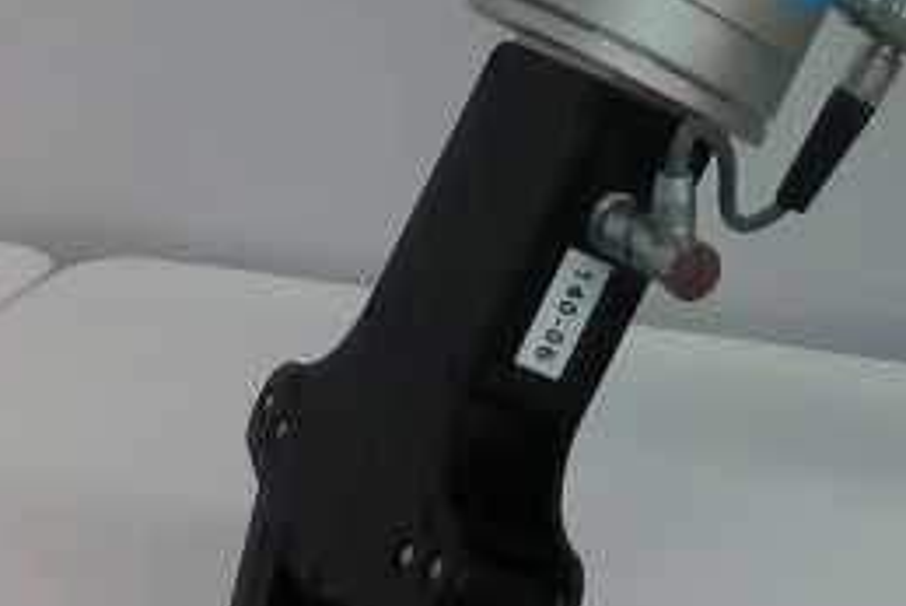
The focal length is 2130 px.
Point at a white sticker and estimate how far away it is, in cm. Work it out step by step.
Position in the image: (554, 303)
Edge pixels: (535, 373), (591, 256)
Size in the image = √((591 − 535)² + (373 − 256)²) = 130 px
True size ≈ 2.3 cm
Depth = focal length × true size ÷ size in the image = 2130 × 2.3 ÷ 130 = 37.7 cm
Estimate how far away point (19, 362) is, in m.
0.74
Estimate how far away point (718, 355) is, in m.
0.80
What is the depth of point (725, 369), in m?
0.78
